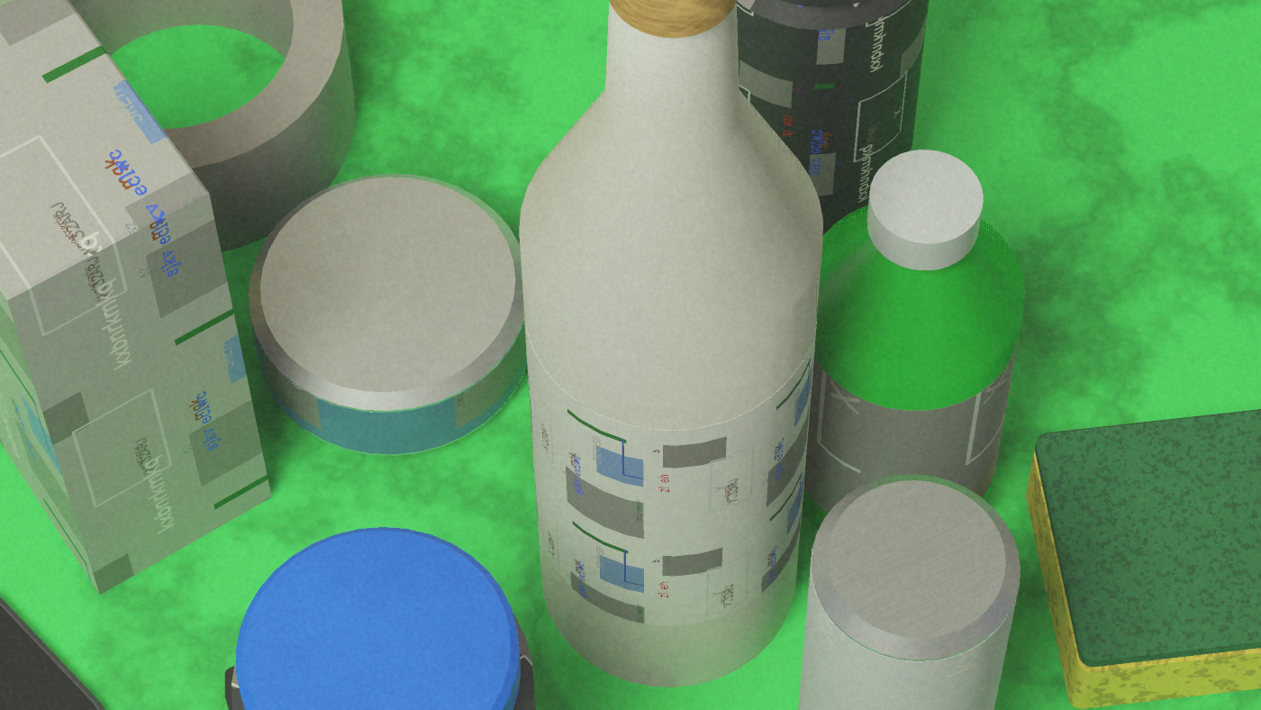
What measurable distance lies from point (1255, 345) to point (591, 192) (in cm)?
31.2

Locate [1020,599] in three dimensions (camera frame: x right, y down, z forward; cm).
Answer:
(11.5, 7.2, 97.7)

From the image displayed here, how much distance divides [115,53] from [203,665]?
0.744 feet

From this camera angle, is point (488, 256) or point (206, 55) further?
point (206, 55)

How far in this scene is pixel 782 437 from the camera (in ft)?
2.838

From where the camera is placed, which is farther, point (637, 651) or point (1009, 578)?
point (637, 651)

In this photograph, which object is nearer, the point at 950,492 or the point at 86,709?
the point at 950,492

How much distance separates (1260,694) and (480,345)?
251 mm

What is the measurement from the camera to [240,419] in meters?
0.951

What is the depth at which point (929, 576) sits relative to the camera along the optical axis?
0.831 metres

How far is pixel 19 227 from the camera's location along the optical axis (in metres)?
0.850

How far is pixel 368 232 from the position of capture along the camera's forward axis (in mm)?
1004

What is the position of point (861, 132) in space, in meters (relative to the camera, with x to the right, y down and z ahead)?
(0.068, -0.065, 0.973)

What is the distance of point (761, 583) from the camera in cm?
92.8

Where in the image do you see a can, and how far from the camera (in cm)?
[390,314], 98.9 cm

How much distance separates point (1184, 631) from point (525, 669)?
0.214 meters

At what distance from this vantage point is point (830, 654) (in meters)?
0.844

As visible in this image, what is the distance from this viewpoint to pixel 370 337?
38.77 inches
